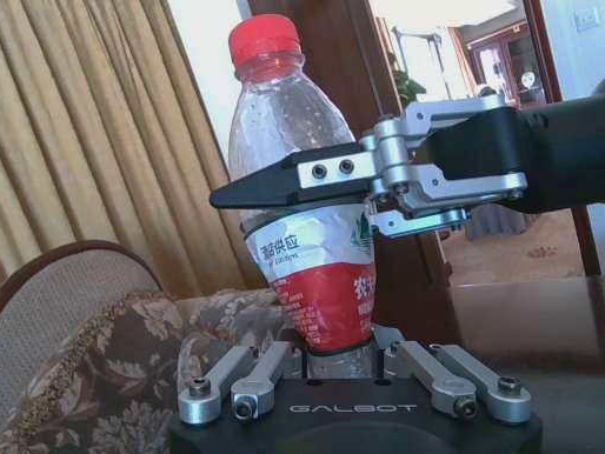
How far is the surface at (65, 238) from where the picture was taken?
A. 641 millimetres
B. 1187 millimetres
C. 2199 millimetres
C
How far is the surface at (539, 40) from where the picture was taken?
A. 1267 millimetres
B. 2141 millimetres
B
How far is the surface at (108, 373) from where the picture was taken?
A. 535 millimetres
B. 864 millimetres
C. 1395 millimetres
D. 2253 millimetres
C
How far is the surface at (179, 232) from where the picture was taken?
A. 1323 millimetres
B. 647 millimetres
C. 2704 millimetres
C
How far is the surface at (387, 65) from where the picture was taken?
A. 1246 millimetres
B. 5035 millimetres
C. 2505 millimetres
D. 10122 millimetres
C
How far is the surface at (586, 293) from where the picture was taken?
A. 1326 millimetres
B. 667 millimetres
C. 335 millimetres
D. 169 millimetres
B
